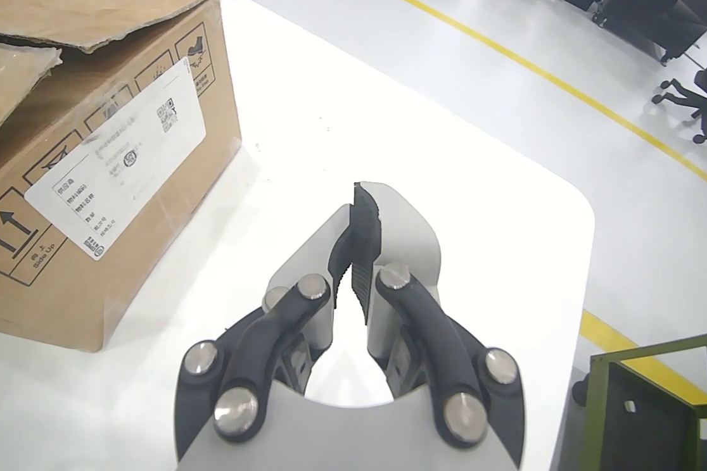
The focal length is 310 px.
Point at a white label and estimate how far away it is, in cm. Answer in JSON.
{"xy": [102, 183], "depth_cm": 17.7}
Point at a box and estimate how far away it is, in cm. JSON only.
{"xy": [99, 93], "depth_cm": 15.4}
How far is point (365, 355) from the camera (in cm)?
26.3
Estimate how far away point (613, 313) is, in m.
1.082
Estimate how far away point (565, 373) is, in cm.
28.7
